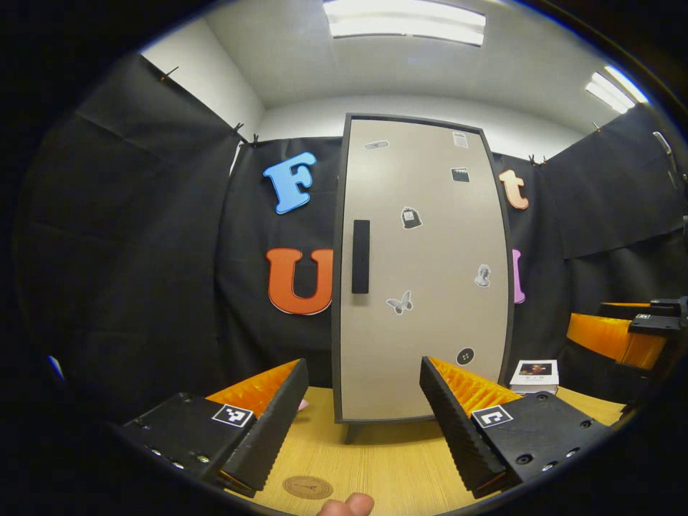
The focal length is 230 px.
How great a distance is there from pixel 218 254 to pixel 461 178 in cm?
96.1

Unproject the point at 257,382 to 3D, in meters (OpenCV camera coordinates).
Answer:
(-0.053, 0.081, 0.109)

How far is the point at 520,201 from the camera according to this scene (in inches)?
34.59

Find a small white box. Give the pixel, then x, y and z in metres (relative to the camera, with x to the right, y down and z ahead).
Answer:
(536,375), at (0.571, 0.417, 0.422)

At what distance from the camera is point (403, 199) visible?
44.9 cm

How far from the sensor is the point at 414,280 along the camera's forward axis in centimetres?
41.8

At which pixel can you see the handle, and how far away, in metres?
(360, 257), 0.421 metres

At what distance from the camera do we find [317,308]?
85.1 centimetres

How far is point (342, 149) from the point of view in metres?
0.475

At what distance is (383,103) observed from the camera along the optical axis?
1509 millimetres

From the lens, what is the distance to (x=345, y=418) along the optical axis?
382 millimetres

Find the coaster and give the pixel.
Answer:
[307,486]

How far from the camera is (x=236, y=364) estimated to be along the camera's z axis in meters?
0.855

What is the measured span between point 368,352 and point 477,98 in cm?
237.5

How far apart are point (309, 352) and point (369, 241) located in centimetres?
63.5

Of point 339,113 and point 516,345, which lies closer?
point 516,345

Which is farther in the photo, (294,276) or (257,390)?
(294,276)

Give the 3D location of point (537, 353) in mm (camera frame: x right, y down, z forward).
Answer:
(897, 526, 706)

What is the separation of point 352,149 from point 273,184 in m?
0.653
